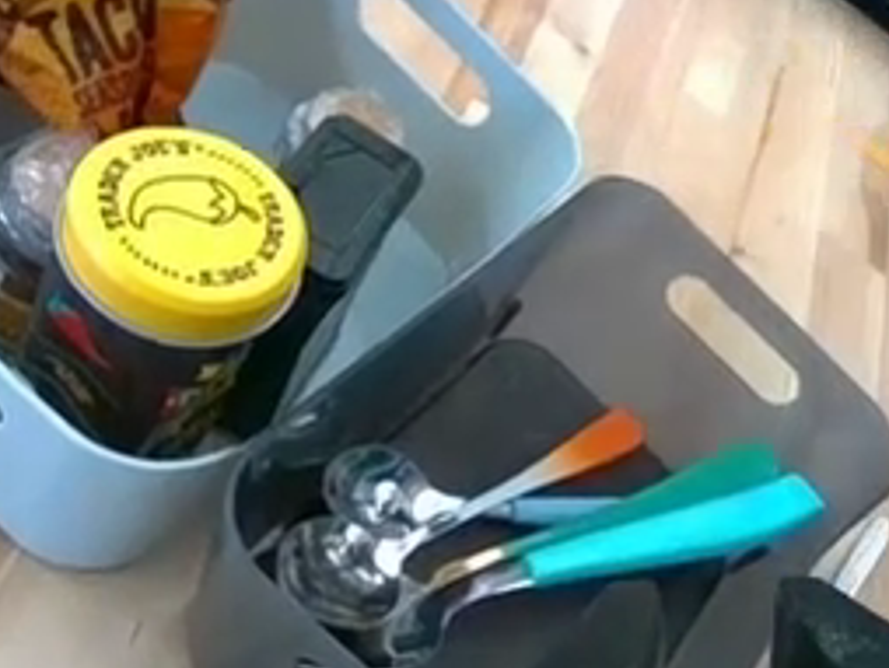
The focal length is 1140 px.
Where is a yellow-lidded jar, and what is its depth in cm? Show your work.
Pixel: (180, 246)
Opposite edges: (58, 261), (270, 322)
Span in the image = sqrt((270 - 58)^2 + (322 - 261)^2) = 221 px
True span ≈ 4.2 cm
Depth = focal length * true span / span in the image = 1140 * 4.2 / 221 = 21.7 cm
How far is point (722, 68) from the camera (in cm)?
57.9
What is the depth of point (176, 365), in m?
0.239
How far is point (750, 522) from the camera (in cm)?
36.6
